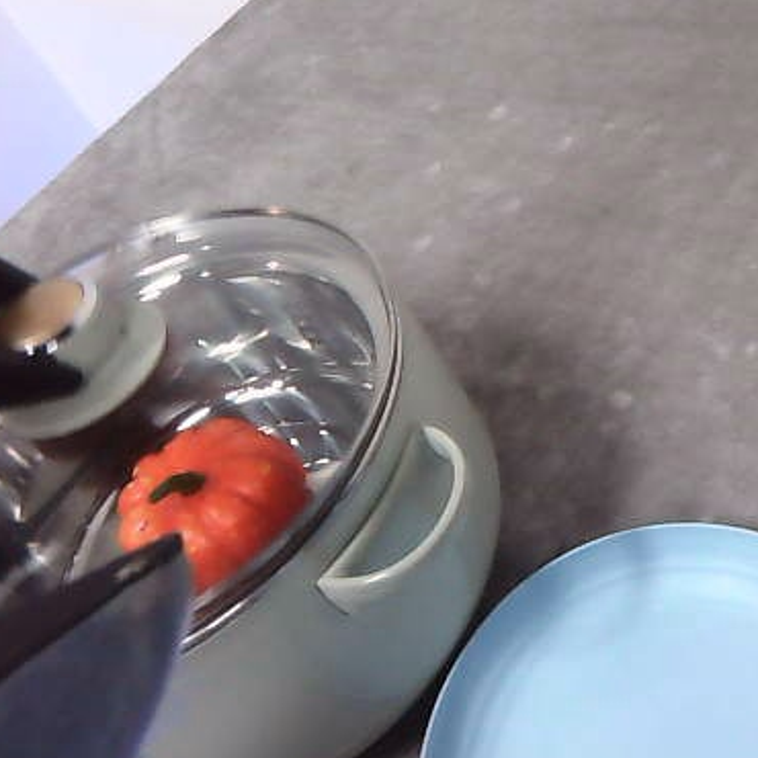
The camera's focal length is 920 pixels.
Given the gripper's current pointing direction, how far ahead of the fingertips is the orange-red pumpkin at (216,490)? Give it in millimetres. about 227 millimetres
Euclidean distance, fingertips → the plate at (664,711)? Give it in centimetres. about 5.3 centimetres
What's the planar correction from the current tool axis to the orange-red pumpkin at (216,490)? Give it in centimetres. left by 12.4 centimetres; down by 11.0 centimetres
